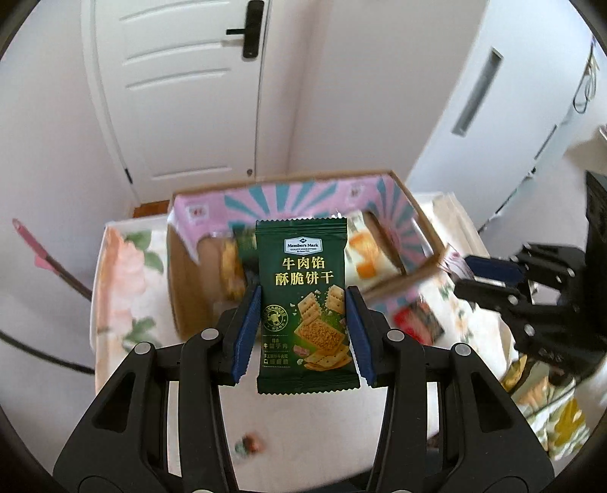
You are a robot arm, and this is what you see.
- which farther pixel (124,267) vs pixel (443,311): pixel (443,311)
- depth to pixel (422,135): 14.3 inches
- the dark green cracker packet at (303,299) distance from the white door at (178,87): 41.7 inches
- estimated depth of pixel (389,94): 16.5 inches
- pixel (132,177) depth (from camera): 39.7 inches
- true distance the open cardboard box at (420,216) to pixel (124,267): 17.4 inches
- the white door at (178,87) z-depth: 29.7 inches
